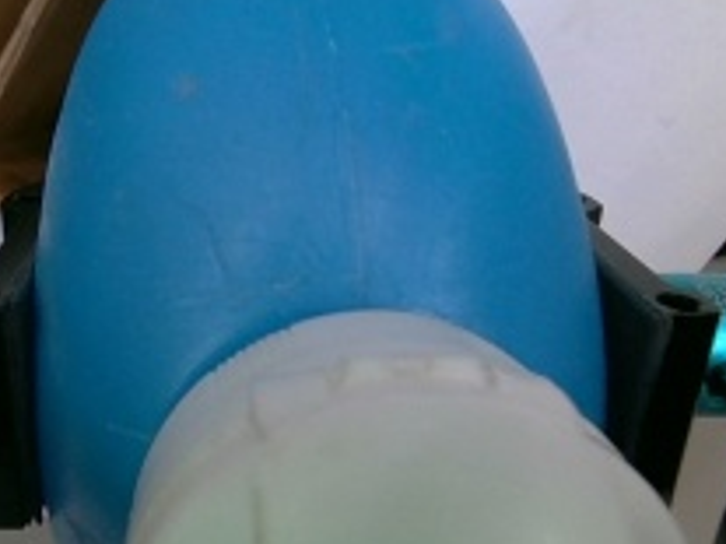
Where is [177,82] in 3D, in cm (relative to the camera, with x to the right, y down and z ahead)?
(-2.0, -2.0, 7.9)

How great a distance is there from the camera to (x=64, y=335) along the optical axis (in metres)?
0.077

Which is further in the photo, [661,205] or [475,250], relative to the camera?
[661,205]

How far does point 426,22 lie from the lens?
3.42 inches

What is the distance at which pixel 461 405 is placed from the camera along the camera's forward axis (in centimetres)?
5.8

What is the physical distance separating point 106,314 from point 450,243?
0.117ft

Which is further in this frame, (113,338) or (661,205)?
(661,205)

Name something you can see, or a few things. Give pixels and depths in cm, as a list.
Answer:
- blue bottle (306, 198): 7.6 cm

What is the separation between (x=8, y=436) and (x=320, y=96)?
1.99 inches

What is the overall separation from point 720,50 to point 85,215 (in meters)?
0.372

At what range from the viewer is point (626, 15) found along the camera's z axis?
0.372 meters

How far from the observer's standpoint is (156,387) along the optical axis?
73mm

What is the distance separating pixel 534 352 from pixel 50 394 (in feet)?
0.169

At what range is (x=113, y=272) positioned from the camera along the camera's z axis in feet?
0.247

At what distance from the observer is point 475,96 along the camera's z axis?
0.086 metres

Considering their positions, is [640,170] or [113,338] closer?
[113,338]

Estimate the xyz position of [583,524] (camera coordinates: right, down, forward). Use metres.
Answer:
(0.014, 0.016, 0.053)

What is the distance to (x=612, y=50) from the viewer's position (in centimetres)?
37.5
